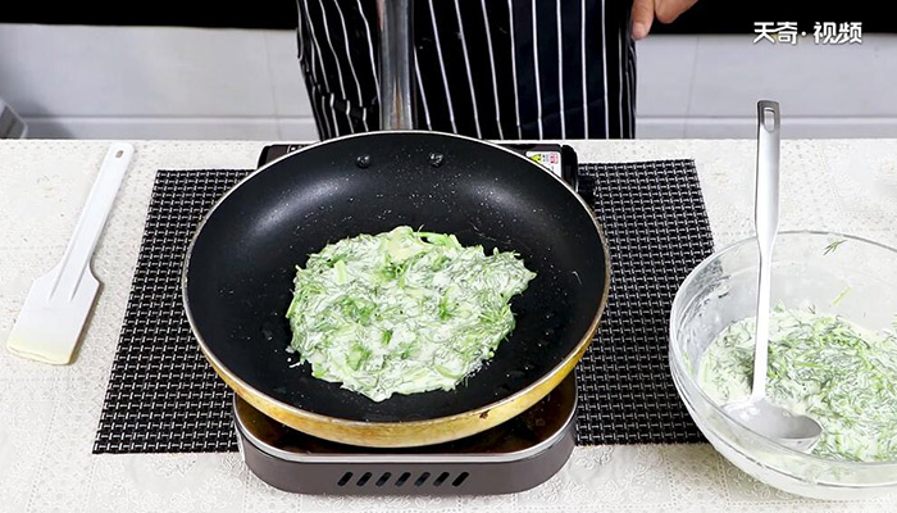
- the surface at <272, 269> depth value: 1.26 metres
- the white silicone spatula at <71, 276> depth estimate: 1.33 metres
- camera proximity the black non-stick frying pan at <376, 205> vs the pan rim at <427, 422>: The pan rim
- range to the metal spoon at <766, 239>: 1.19 metres
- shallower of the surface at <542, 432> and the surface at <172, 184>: The surface at <542, 432>
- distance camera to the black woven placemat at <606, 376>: 1.26 metres
